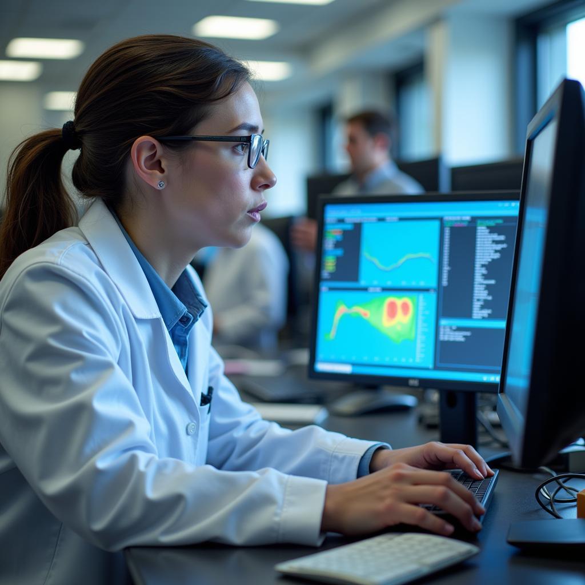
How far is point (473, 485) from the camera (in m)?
0.933
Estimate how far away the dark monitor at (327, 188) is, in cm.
244.5
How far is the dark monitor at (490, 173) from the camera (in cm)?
151.3
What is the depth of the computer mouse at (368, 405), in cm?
164.8
